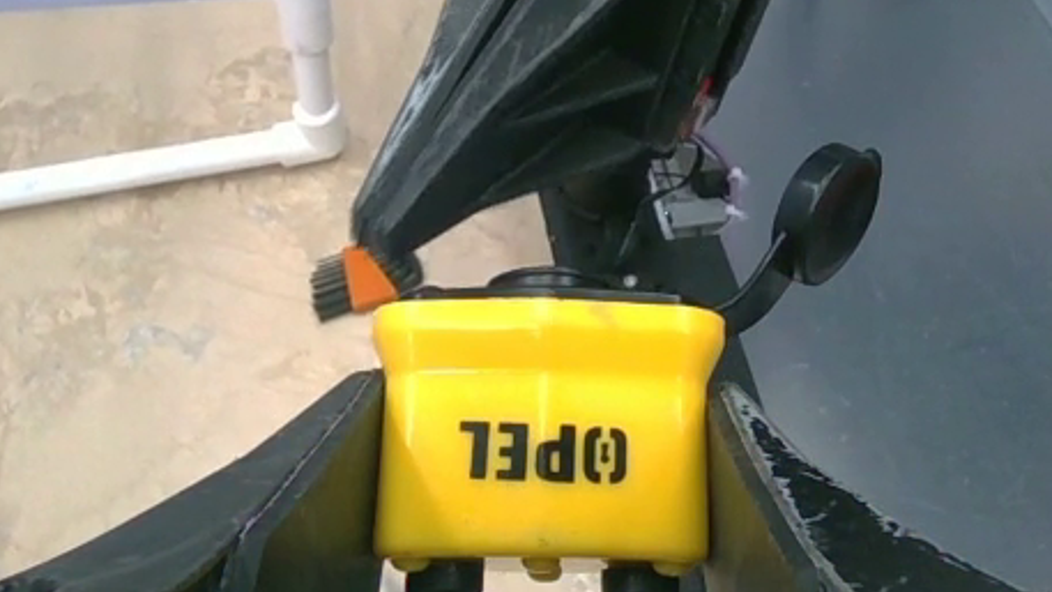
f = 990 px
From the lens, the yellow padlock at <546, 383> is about 126 millimetres away.
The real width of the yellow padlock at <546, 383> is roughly 41 millimetres.
